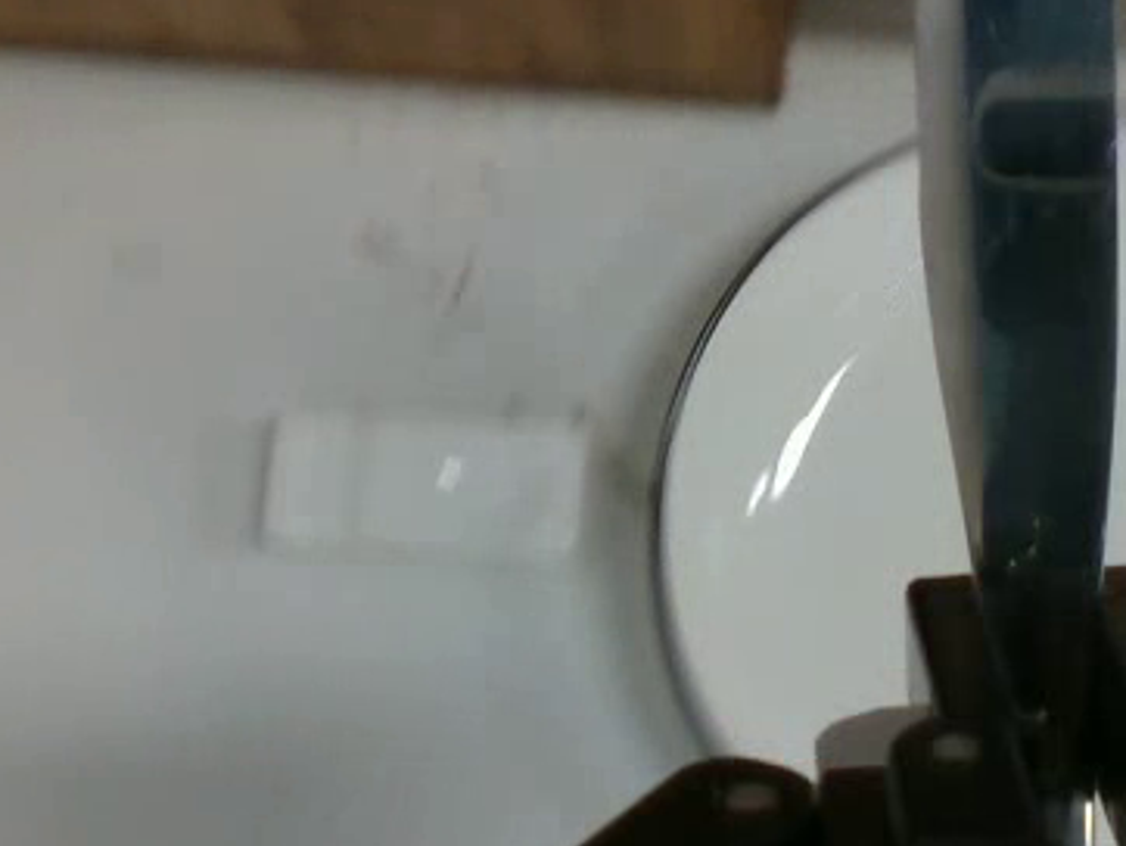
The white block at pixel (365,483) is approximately 0.03m in width.
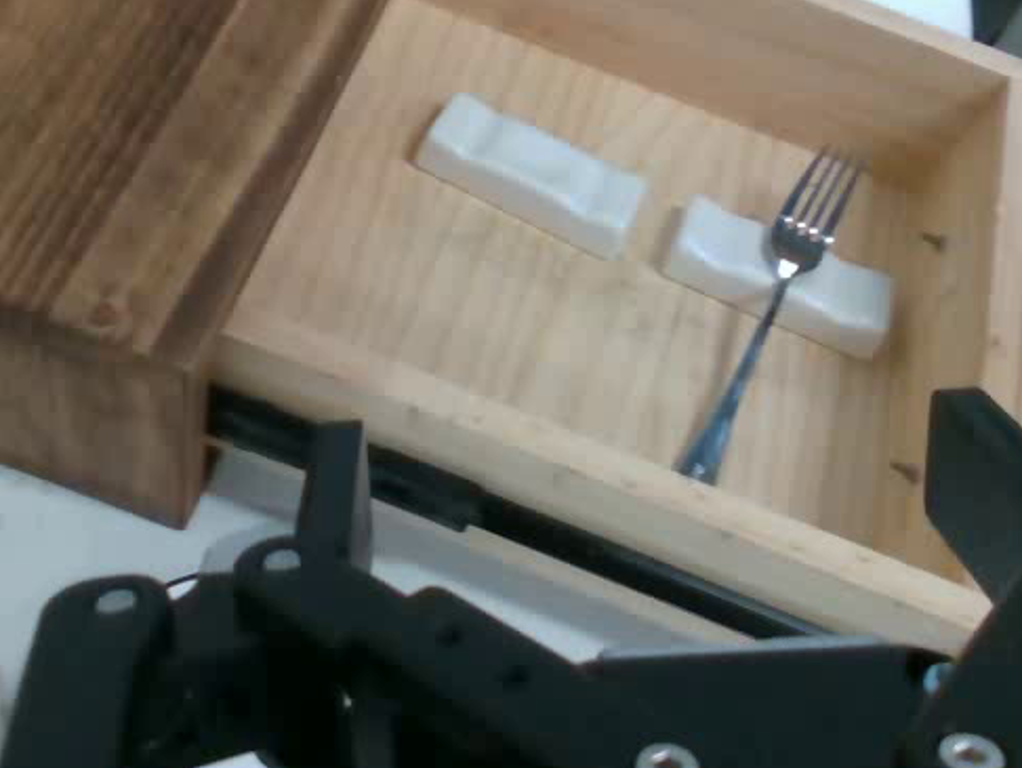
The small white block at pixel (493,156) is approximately 0.04m in width.
